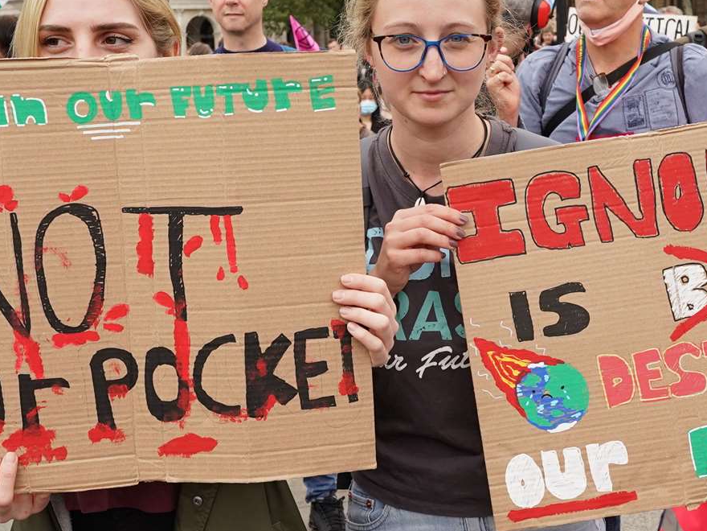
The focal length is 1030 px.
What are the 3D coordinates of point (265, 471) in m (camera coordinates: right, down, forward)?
(-0.14, 0.33, 1.66)

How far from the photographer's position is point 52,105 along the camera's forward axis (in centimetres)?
165

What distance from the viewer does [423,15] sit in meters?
1.82

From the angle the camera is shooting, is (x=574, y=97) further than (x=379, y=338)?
Yes

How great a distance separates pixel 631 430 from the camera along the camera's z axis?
1.77m

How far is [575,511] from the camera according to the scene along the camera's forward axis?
1.75m

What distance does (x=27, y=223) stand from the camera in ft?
5.42

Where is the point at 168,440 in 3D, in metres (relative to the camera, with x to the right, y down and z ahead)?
(-0.30, 0.29, 1.67)

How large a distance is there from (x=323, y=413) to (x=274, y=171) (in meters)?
0.40

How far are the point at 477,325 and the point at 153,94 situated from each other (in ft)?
2.16

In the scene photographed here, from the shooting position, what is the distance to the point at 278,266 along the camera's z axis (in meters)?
1.66

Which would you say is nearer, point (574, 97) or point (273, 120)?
point (273, 120)

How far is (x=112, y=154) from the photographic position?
1.66 m

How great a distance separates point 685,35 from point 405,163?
4.13m

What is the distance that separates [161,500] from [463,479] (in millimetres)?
536

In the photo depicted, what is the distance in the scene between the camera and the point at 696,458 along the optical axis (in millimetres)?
1774

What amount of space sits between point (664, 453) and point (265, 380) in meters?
0.70

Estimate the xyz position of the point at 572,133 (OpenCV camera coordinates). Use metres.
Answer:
(0.68, -0.41, 3.21)

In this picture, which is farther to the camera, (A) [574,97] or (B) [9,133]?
(A) [574,97]

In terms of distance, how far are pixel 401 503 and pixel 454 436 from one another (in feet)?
0.51

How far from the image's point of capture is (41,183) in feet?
5.42
